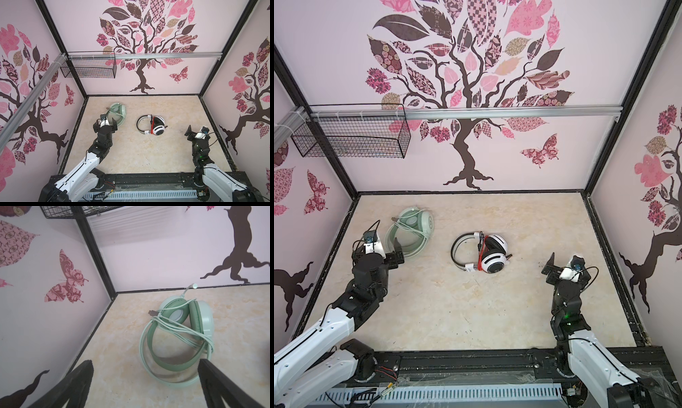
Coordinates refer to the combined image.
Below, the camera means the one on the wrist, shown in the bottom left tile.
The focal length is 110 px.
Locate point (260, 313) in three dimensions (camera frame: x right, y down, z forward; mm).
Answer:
(382, 18, 314)

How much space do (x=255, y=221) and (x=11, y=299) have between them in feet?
2.44

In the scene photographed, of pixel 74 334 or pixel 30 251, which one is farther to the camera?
pixel 74 334

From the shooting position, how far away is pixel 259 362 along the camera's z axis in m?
0.23

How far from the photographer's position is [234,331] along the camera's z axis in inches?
11.74

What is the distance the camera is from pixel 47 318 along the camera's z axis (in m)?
0.37

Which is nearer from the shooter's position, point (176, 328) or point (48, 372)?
point (176, 328)

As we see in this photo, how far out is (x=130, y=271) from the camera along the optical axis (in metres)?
0.56

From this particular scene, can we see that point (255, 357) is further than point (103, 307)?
No

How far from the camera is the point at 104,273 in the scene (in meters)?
0.58

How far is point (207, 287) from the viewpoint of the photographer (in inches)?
19.17

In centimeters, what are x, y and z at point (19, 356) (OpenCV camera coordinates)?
(-28.2, 11.3, 31.0)

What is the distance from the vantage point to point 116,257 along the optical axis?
53.8 centimetres

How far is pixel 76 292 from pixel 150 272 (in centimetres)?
32.9

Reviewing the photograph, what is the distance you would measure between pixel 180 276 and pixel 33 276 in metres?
0.53

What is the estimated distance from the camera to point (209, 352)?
23.3 centimetres

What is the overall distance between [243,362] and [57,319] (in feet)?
1.73
